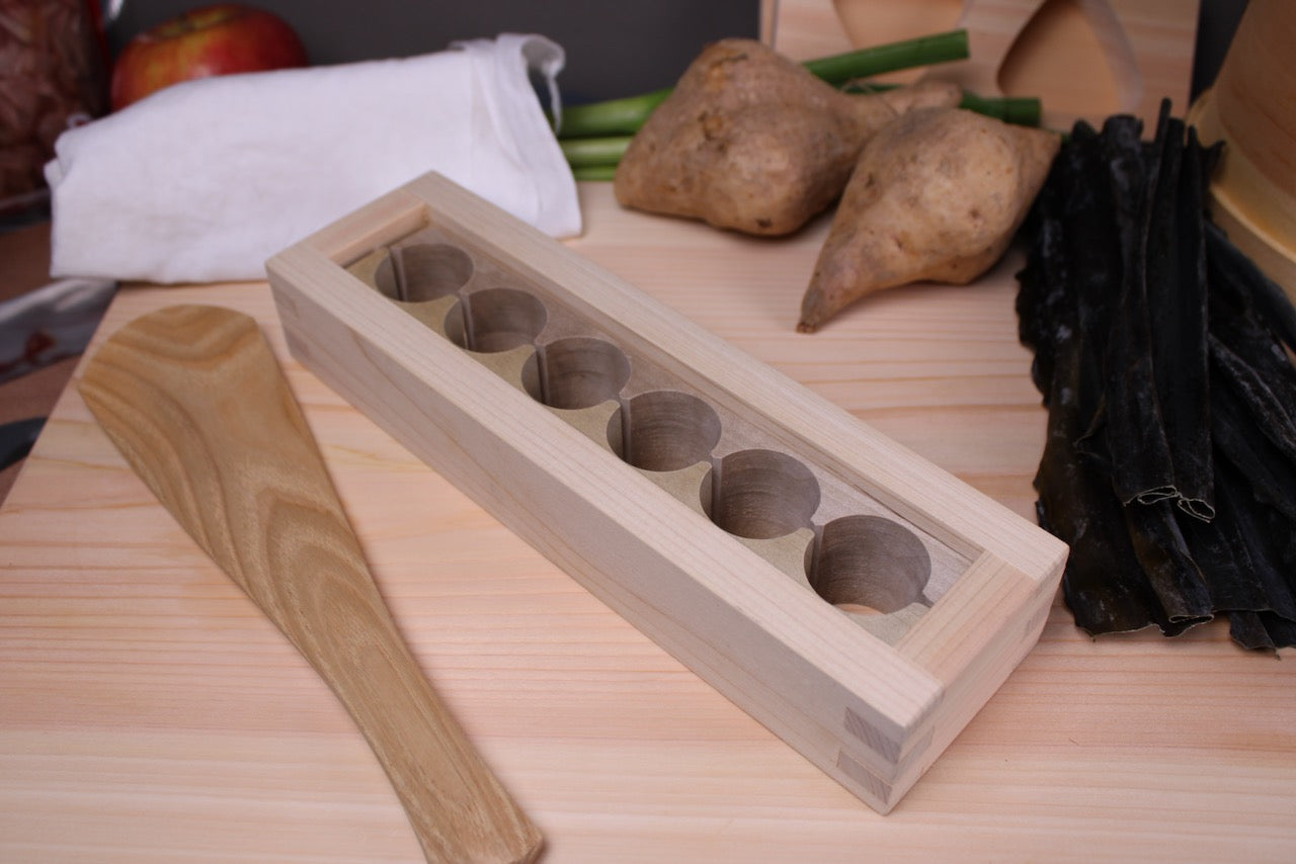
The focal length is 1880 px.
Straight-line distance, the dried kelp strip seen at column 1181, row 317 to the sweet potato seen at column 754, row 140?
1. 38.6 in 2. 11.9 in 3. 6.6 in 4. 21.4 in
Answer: 3
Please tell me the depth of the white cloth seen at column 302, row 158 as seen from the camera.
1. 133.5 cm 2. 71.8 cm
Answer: 2
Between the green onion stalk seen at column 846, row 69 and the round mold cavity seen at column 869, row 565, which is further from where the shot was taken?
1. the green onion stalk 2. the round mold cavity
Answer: 1
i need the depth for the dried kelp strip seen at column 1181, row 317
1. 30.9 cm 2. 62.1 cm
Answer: 2
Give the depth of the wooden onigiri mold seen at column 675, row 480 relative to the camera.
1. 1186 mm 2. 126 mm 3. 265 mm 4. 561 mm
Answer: 4
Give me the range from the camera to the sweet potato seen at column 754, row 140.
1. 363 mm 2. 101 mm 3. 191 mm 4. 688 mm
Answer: 4
